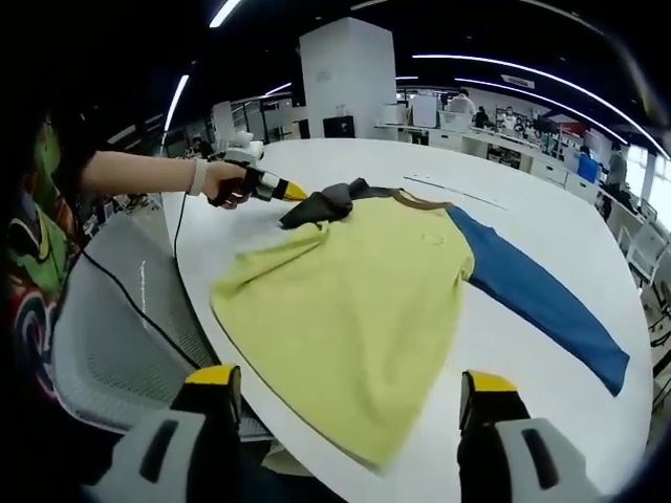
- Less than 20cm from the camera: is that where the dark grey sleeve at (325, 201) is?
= no
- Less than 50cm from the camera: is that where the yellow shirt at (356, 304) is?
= yes
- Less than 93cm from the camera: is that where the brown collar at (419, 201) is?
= yes
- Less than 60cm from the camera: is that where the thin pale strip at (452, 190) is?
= yes
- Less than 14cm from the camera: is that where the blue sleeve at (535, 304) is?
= no
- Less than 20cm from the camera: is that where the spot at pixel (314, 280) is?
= no
